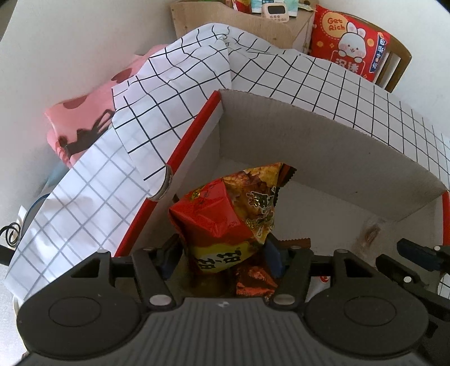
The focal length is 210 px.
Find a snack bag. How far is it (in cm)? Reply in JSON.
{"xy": [224, 220], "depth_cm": 11.8}
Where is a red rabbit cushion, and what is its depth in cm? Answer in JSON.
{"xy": [341, 40], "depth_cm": 58.9}
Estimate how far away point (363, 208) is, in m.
0.23
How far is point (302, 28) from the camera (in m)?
0.43
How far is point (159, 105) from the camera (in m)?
0.29
